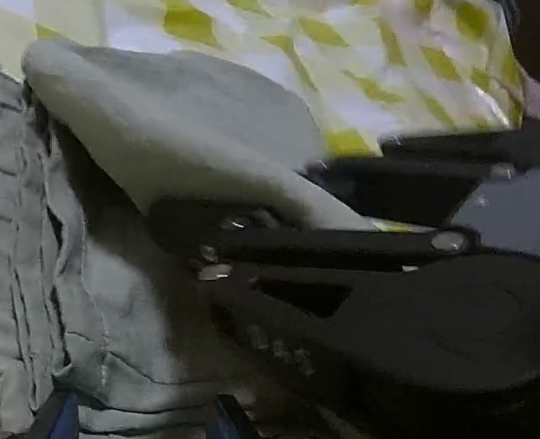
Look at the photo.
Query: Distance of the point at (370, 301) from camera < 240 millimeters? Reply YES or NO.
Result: YES
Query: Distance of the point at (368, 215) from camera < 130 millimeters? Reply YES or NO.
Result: NO
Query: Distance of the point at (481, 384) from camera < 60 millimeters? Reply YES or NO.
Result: NO
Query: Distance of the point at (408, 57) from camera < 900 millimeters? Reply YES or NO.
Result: YES
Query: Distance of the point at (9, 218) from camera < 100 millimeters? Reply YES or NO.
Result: NO
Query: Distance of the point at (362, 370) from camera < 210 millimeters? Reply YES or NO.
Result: YES
